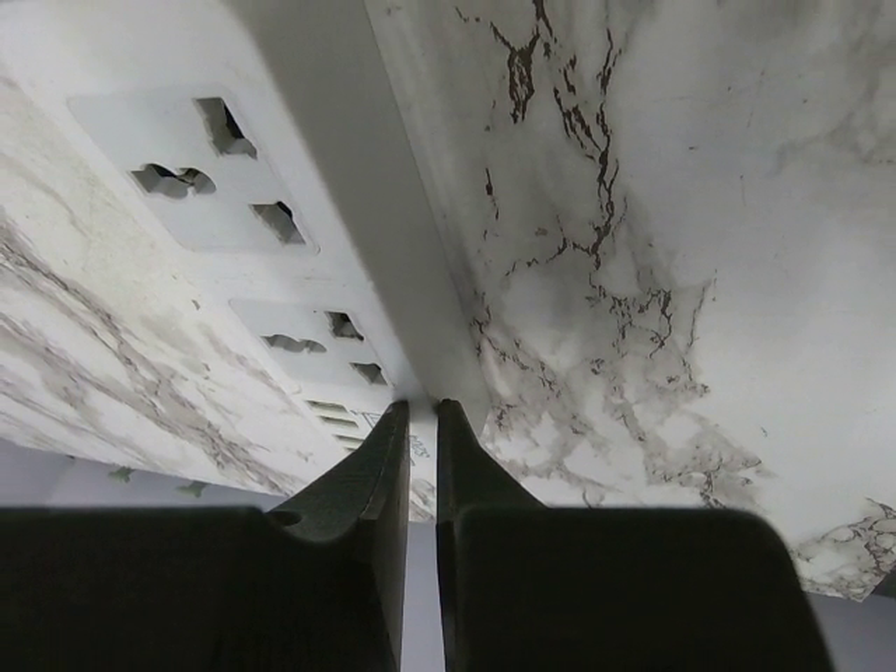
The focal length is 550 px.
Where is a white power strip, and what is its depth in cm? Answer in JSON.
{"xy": [241, 122], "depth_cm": 8.3}
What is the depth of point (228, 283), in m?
0.121
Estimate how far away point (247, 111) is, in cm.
8.1
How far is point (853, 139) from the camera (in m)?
0.090
